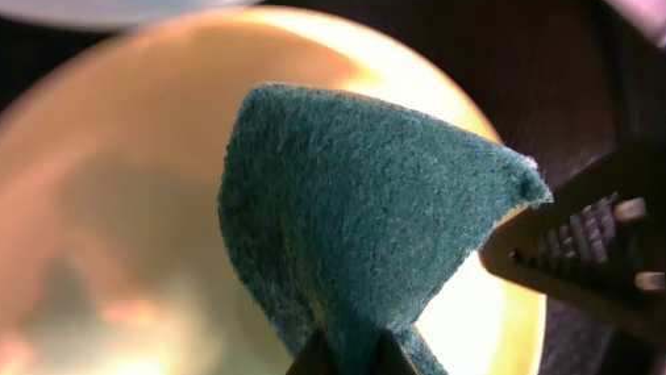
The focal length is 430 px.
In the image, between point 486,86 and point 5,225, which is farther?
point 486,86

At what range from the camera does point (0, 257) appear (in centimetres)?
11.9

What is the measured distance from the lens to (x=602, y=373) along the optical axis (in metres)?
0.19

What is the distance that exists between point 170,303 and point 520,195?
0.349 feet

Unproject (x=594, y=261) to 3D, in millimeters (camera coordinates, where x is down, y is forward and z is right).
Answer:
(24, 135, 86)

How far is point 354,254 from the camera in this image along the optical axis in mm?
87

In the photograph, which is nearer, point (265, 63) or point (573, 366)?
point (265, 63)

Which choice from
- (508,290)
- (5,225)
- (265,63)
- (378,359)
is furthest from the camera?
(508,290)

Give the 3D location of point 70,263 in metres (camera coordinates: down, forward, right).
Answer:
(0.022, 0.125, -0.075)

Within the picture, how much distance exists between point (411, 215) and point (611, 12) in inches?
7.58

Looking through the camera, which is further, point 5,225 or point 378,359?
point 5,225

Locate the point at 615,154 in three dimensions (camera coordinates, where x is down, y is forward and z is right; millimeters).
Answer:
(-10, 120, 82)

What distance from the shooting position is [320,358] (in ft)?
0.25

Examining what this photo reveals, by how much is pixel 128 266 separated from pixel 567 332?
7.24 inches

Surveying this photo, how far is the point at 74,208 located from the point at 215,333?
0.06 m

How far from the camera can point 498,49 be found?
0.18m

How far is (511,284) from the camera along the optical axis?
0.17 meters

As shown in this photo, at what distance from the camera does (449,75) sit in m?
0.17

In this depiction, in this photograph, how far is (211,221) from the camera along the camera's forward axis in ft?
0.46

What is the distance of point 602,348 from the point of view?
194 millimetres

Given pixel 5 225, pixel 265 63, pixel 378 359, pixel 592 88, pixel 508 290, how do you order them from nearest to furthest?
pixel 378 359
pixel 5 225
pixel 265 63
pixel 508 290
pixel 592 88

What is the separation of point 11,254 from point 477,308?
0.513ft

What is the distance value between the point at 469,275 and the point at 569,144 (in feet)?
0.27
